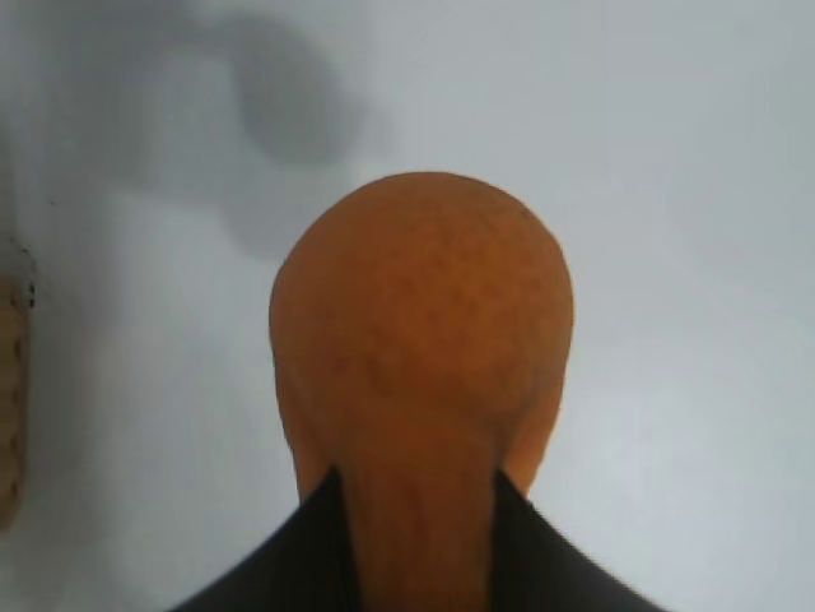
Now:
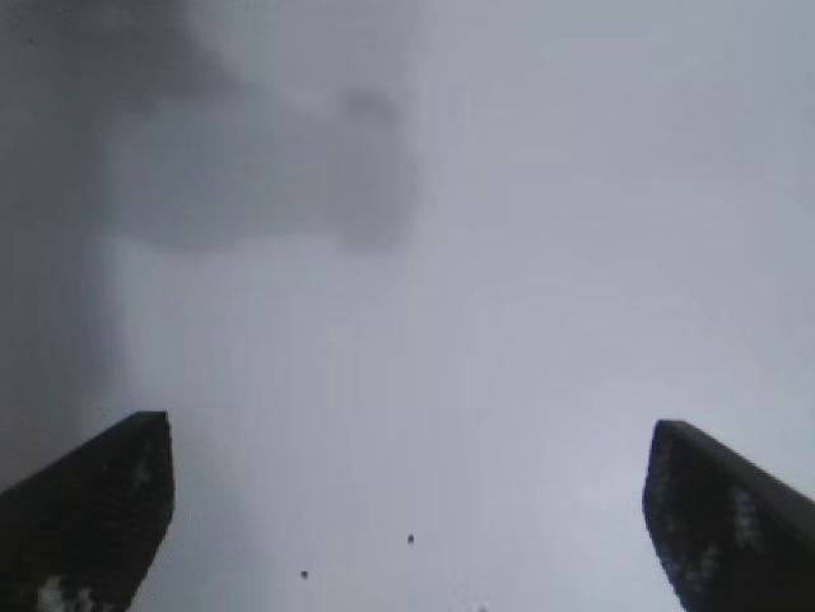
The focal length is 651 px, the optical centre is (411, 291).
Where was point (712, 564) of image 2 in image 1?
on the gripper
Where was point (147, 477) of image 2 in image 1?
on the gripper
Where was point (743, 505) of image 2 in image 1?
on the gripper
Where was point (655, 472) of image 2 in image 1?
on the gripper
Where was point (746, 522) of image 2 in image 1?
on the gripper
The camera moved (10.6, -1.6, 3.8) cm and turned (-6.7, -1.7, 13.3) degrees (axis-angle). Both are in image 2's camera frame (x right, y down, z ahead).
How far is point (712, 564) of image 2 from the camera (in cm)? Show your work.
Same point in image 1: it moves with the camera, so can't triangulate
Depth ≈ 10.0 cm
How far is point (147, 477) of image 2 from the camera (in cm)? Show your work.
Same point in image 1: it moves with the camera, so can't triangulate
Depth ≈ 10.9 cm
